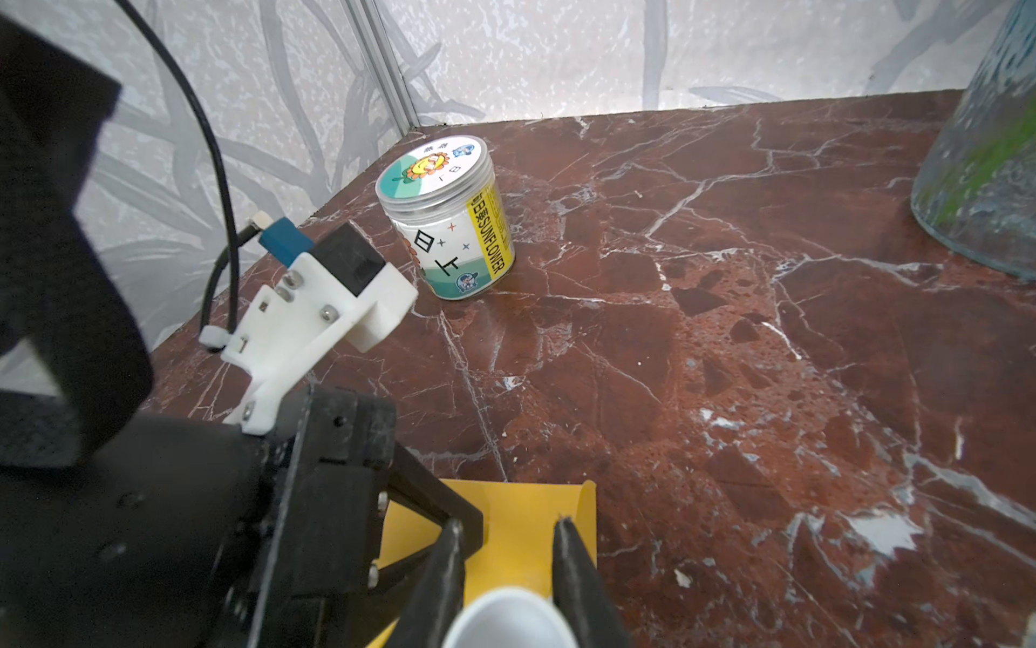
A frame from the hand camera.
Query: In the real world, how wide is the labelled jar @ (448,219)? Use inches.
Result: 3
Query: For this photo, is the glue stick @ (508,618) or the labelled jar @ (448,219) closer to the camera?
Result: glue stick
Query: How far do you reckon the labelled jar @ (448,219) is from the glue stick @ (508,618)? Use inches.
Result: 8
